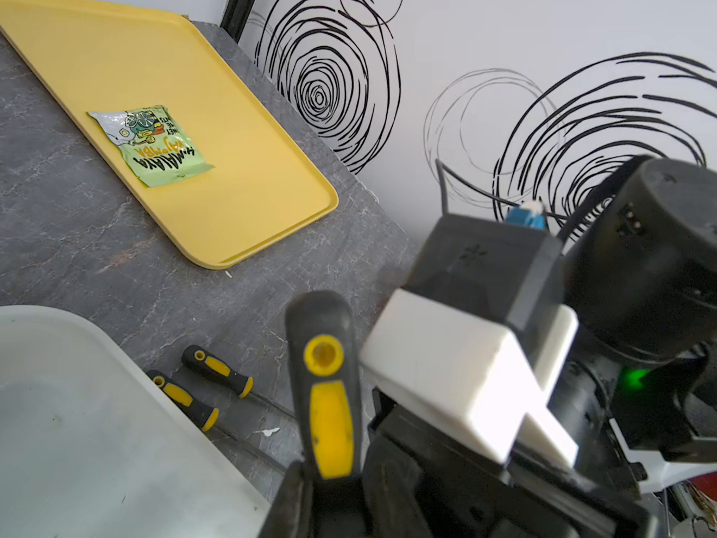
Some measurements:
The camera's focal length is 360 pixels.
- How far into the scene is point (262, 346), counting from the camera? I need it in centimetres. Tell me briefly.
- Point (262, 346) lies at roughly 34.7 cm from the camera.
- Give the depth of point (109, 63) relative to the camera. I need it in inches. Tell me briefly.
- The z-distance from the camera to point (109, 63) is 16.5 in.
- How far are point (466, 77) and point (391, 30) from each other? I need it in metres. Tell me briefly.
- Going straight from point (466, 77) to point (391, 30) covers 0.145 m.
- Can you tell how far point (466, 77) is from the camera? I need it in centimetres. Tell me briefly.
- From the viewpoint of this photo, point (466, 77) is 57.3 cm away.
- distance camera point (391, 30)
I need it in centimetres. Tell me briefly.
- Measured from the camera, point (391, 30) is 59.6 cm away.
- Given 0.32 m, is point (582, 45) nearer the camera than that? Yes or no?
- no
